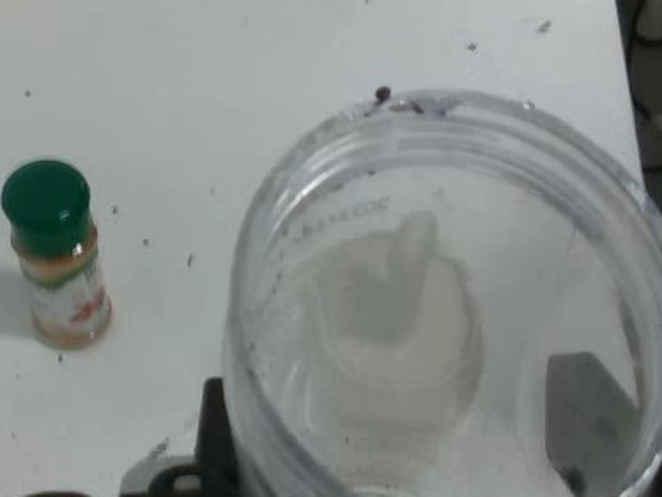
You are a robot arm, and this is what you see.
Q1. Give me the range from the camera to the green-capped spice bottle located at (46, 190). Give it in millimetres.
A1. Approximately 436 millimetres.

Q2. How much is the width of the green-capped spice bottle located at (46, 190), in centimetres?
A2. Around 3.3 centimetres across.

